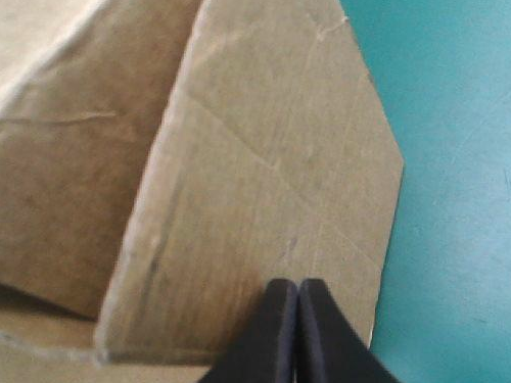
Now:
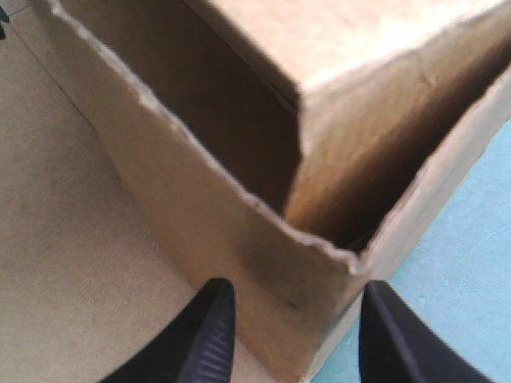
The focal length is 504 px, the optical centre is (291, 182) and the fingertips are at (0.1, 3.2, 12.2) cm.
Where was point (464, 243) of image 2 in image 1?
[444, 154]
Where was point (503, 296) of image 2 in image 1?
[499, 194]
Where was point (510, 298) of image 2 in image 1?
[507, 194]
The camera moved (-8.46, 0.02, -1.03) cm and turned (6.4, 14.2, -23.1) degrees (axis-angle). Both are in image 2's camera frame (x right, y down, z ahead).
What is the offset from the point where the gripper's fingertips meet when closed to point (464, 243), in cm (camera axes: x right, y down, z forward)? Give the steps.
In image 1: (444, 154)
Lens distortion: small
With the camera's turn undone = (444, 154) rotated by (-6.4, -14.2, 23.1) degrees = (306, 245)
Disparity in x = 306 - 464 = -158 px
Pixels from centre = 306 - 291 = 15 px
Depth = (focal length × move right - pixels from centre × move ahead) / disparity = (504 × (-8.46) - 15 × (-1.03)) / (-158) = (-4263.84 - (-15.45)) / (-158) = -4248.39 / (-158) = 26.9 cm
Right of the camera = (x - centre x) × depth / focal length = (464 - 291) × 26.9 / 504 = 9.2 cm
Down from the camera = (y - centre y) × depth / focal length = (243 - 182) × 26.9 / 504 = 3.3 cm
Offset = (right, down, depth) - fingertips = (9.2, 3.3, 26.9) - (0.1, 3.2, 12.2) = (9.1, 0.1, 14.7) cm
Between the fingers? no
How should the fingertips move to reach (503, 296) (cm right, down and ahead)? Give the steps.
In image 1: (499, 194)
Lens distortion: small
With the camera's turn undone = (499, 194) rotated by (-6.4, -14.2, 23.1) degrees = (338, 300)
Disparity in x = 338 - 503 = -165 px
Pixels from centre = 338 - 291 = 47 px
Depth = (focal length × move right - pixels from centre × move ahead) / disparity = (504 × (-8.46) - 47 × (-1.03)) / (-165) = (-4263.84 - (-48.41)) / (-165) = -4215.43 / (-165) = 25.5 cm
Right of the camera = (x - centre x) × depth / focal length = (503 - 291) × 25.5 / 504 = 10.7 cm
Down from the camera = (y - centre y) × depth / focal length = (296 - 182) × 25.5 / 504 = 5.8 cm
Offset = (right, down, depth) - fingertips = (10.7, 5.8, 25.5) - (0.1, 3.2, 12.2) = (10.6, 2.6, 13.3) cm
Between the fingers? no
